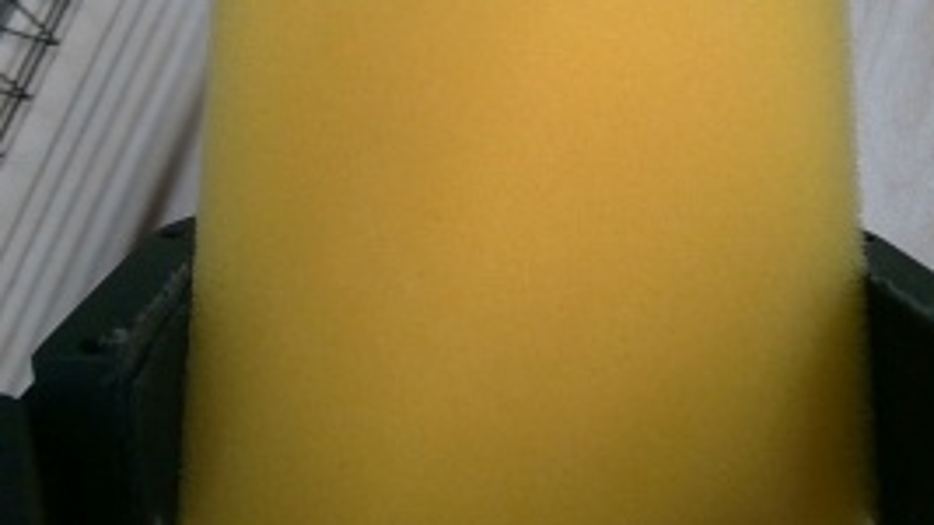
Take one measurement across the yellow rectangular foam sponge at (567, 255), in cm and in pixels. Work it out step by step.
Actual span: about 6.9 cm
Edges: (197, 255), (862, 255)
Span in pixels = 862 - 197 = 665 px
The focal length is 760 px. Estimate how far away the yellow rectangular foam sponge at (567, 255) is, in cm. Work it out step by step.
Depth = focal length * actual span / span in pixels = 760 * 6.9 / 665 = 7.9 cm
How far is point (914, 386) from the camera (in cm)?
7.2
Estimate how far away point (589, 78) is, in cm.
7.9
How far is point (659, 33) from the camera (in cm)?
7.9
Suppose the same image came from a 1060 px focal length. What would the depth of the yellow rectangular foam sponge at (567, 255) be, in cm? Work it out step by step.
Depth = focal length * actual span / span in pixels = 1060 * 6.9 / 665 = 11.0 cm
